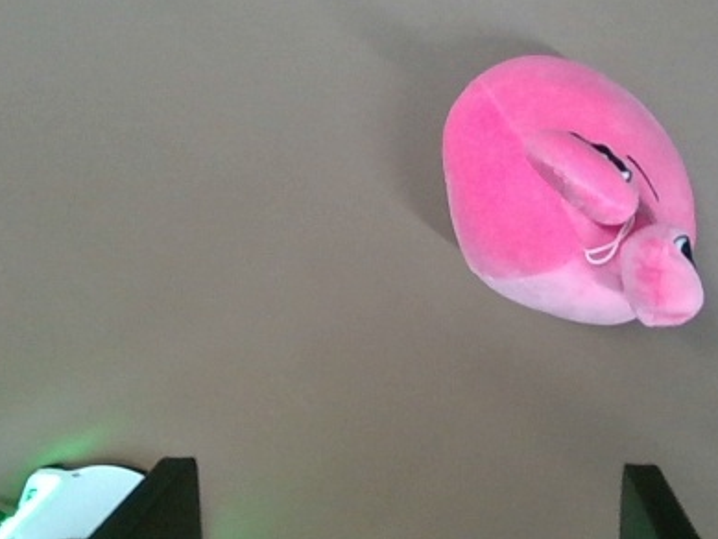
From the camera, how far is the spot at (672, 2) in millimetres? Number only.
=> 449
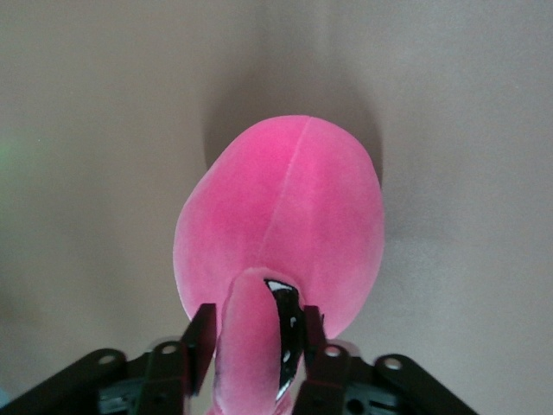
From the camera, how far is the spot at (478, 130) in millimetres? Number only.
=> 222
